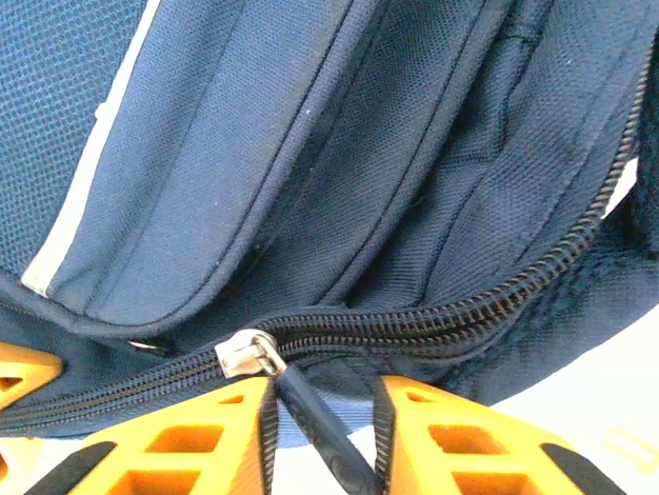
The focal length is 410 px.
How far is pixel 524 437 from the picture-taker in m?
0.065

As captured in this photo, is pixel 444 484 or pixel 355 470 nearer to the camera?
pixel 444 484

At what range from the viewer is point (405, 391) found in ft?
0.269

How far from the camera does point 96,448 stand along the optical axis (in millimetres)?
62

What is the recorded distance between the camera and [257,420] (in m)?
0.073

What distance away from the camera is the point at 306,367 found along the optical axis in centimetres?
12.1

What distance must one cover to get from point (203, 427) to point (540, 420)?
15.4cm

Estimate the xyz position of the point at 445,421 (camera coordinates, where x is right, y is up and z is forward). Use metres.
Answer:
(0.020, -0.030, 0.071)

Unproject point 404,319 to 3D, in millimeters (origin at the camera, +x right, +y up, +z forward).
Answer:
(20, -19, 109)

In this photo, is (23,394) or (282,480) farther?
(282,480)

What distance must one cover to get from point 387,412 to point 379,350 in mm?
36

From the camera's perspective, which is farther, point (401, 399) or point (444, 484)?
point (401, 399)

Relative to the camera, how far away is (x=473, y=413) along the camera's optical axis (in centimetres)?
7.3

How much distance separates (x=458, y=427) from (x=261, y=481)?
38 mm

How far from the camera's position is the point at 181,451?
0.073m

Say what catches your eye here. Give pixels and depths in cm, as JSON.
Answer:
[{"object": "metal zipper slider", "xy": [246, 355], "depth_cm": 11.2}]

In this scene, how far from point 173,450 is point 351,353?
0.057 meters

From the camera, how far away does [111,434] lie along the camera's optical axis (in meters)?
0.066
